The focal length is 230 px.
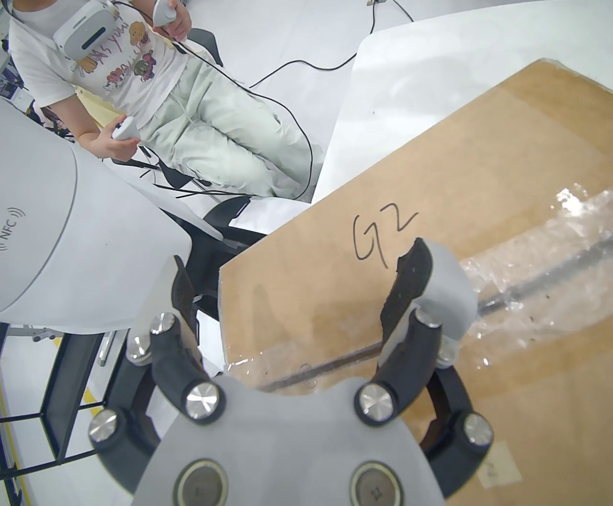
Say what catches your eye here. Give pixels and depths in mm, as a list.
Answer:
- box [503, 191]: 120 mm

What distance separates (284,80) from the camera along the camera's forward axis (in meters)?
1.403

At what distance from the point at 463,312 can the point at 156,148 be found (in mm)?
987

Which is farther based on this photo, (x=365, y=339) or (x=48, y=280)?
(x=48, y=280)

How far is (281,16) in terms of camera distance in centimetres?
162.6

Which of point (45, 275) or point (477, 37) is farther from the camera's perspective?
point (477, 37)

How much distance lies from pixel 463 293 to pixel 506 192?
0.091m

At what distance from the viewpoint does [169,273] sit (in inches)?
4.06

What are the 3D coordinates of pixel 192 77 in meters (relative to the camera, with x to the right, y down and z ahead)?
(-0.330, -0.548, 0.702)

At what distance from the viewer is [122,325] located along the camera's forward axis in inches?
13.15

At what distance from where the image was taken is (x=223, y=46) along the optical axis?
1.936m

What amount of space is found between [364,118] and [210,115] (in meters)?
0.568

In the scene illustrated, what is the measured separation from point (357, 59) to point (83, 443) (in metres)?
2.405

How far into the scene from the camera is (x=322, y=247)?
173 millimetres

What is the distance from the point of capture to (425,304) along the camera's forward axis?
0.249ft

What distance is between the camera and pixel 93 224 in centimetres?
23.5

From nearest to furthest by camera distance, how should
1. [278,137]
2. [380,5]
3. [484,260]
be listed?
[484,260] < [278,137] < [380,5]

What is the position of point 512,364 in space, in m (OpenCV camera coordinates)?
(0.109, 0.058, 0.102)
